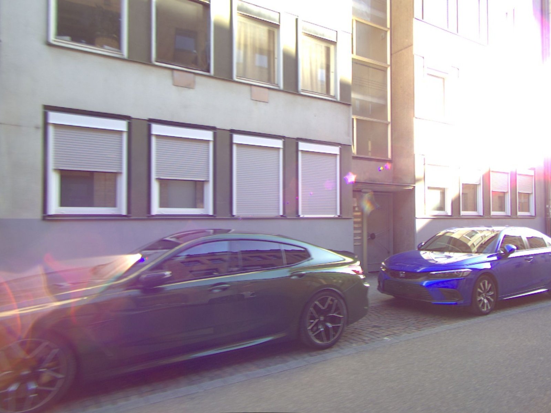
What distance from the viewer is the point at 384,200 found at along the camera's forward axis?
33.6ft

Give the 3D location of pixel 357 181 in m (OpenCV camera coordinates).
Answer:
(2.07, -0.61, 8.63)

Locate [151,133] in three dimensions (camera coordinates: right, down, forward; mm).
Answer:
(-2265, -1270, 6078)

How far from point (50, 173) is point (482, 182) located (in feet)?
39.4

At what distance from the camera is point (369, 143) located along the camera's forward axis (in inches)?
429

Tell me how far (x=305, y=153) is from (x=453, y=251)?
3.54m

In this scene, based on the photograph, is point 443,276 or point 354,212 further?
point 354,212

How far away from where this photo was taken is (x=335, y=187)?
8.17m

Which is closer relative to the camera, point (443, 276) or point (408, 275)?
point (443, 276)

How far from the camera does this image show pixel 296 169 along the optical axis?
7.69 m

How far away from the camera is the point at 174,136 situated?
627 centimetres

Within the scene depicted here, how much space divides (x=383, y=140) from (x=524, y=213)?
21.4 feet

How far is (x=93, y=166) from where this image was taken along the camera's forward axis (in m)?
5.58

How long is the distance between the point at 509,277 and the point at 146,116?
7046 millimetres

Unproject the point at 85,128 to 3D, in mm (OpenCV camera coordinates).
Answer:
(-3173, -1249, 5556)

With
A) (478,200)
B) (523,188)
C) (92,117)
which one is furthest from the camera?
(523,188)

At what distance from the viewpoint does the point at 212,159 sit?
660cm

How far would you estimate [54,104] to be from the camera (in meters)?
5.35

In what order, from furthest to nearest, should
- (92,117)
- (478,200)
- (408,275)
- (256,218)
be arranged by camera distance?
(478,200)
(256,218)
(408,275)
(92,117)

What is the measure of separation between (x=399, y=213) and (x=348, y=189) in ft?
8.17

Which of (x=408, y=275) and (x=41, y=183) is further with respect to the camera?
(x=408, y=275)

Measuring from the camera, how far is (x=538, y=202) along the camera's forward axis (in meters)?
13.1

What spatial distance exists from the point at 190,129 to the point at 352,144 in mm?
4886
